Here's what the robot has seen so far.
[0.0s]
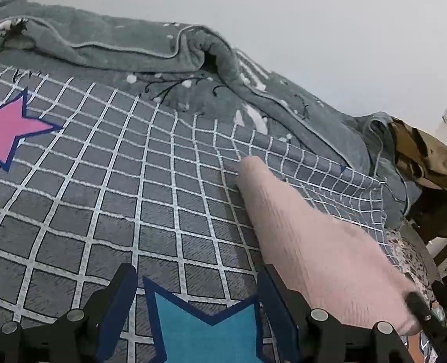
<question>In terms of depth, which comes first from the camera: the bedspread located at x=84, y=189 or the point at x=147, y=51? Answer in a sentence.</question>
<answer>The bedspread located at x=84, y=189 is in front.</answer>
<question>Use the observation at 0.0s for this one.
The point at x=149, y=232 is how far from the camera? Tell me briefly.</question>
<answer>21.8 centimeters.</answer>
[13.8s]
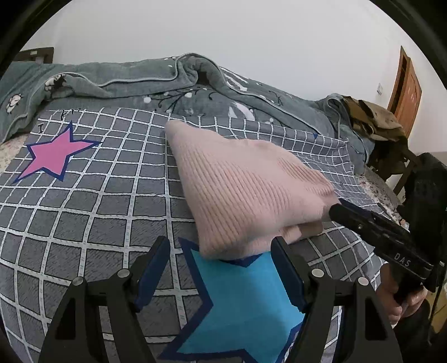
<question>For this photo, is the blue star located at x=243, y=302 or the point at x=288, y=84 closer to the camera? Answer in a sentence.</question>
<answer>It's the blue star located at x=243, y=302.</answer>
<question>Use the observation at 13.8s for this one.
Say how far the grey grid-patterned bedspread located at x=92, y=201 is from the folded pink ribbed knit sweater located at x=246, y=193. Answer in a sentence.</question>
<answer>My estimate is 16.6 centimeters.</answer>
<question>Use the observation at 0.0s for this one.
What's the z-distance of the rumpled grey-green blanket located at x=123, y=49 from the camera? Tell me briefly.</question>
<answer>39.0 centimeters from the camera.</answer>
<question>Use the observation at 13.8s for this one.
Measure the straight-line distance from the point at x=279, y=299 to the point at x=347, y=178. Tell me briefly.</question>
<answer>Approximately 55.8 centimeters.</answer>
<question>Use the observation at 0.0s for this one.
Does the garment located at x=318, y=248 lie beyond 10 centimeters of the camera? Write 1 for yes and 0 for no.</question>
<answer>1</answer>
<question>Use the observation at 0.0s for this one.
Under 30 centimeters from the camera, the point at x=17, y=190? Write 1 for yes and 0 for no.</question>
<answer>1</answer>
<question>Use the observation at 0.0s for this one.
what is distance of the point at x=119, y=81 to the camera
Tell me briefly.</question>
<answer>Maybe 39.9 centimeters.</answer>
